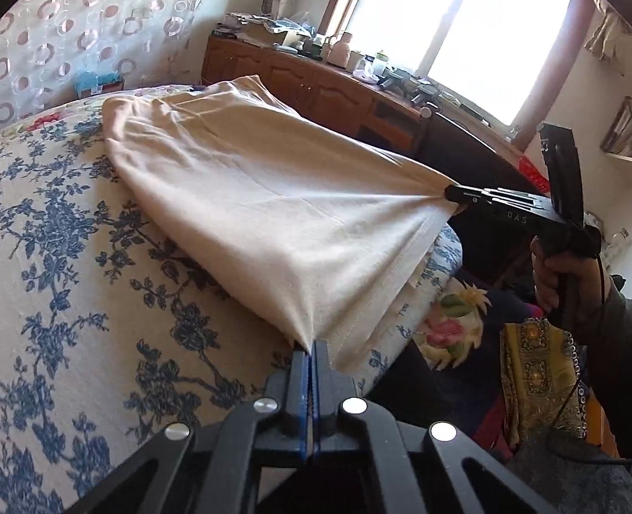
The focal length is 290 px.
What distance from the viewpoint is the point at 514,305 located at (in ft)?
2.049

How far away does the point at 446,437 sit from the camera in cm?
5.8

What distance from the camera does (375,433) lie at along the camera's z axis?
62 mm

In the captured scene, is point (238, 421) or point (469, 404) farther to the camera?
point (469, 404)

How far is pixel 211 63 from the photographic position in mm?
1742

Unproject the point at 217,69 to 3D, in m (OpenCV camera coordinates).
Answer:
(-0.735, -1.443, 1.730)

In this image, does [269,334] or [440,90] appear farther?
[440,90]

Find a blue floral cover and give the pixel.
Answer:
(37, 270)

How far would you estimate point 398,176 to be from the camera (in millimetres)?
290

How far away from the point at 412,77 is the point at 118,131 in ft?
5.491

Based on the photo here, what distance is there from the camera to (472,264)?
2.620ft

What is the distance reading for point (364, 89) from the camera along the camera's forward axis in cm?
120.2

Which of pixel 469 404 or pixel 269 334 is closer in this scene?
pixel 269 334

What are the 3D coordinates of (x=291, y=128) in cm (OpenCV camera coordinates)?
(-2.5, -13.7, 27.9)

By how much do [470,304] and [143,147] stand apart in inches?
27.68

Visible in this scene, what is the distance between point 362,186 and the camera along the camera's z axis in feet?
0.895

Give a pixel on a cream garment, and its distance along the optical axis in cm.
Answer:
[268, 200], 21.8 cm

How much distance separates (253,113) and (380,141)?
3.743 ft

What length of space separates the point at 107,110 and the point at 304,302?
0.331 meters
